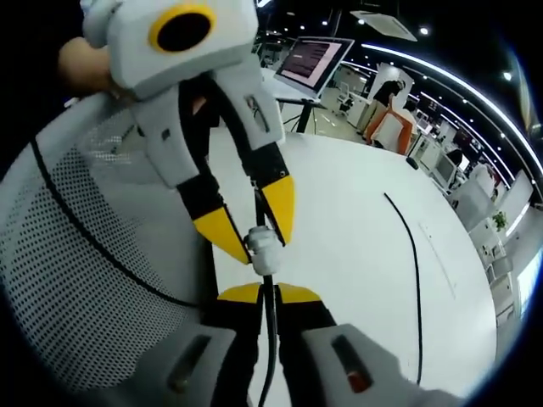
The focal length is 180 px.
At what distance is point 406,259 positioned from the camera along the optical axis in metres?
0.313

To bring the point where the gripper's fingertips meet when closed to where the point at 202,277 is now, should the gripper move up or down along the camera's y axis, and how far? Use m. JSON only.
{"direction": "down", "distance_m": 0.039}

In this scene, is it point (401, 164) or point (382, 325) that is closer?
point (382, 325)

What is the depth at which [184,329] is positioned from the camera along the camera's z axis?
5.4 centimetres

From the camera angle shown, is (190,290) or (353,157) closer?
(190,290)

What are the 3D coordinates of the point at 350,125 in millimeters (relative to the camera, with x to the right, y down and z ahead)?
(1805, -1838, 3548)

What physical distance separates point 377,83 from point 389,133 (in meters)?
3.550

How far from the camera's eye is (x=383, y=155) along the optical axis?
71.9 centimetres

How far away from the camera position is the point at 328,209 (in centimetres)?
36.2

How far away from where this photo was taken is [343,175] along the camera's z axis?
1.568ft

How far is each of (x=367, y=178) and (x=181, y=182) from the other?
549 millimetres

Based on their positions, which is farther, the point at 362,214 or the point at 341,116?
the point at 341,116

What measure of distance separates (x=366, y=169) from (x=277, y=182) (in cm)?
55.5

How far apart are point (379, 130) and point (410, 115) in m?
0.608

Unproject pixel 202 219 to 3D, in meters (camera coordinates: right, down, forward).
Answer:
(-0.045, 0.009, 0.109)

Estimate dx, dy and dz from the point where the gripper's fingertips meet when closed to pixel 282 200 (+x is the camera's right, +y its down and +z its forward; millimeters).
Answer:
(3, -65, -4)

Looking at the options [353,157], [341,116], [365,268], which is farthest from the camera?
[341,116]

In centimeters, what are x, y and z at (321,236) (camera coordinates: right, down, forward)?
(8.9, 5.6, 30.9)

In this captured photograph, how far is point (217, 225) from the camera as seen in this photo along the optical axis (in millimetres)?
112

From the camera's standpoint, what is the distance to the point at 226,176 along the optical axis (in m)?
0.362

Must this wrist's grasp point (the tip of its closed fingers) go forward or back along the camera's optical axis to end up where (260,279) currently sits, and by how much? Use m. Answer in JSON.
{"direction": "forward", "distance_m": 0.108}

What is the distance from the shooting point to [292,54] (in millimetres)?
555

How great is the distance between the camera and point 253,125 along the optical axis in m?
0.100

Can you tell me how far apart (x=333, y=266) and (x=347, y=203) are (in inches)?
6.98

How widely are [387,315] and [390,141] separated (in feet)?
8.324

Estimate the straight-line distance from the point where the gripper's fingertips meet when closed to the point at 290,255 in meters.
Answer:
0.147

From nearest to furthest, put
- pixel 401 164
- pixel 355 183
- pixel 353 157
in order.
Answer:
pixel 355 183 < pixel 353 157 < pixel 401 164
